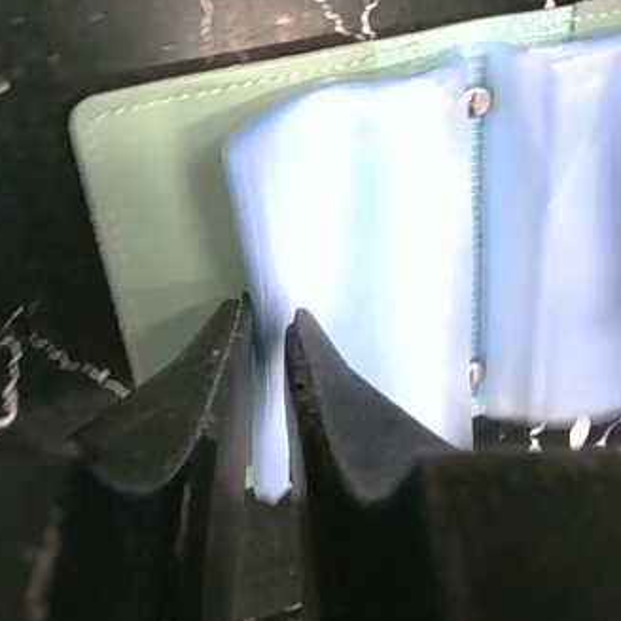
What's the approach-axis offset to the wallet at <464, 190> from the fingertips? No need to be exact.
Roughly 3 cm.

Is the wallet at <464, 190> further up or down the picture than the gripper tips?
The wallet at <464, 190> is further up in the picture.

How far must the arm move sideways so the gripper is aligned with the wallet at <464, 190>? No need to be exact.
It comes to 4 cm to the right.

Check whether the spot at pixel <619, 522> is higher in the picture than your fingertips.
No.

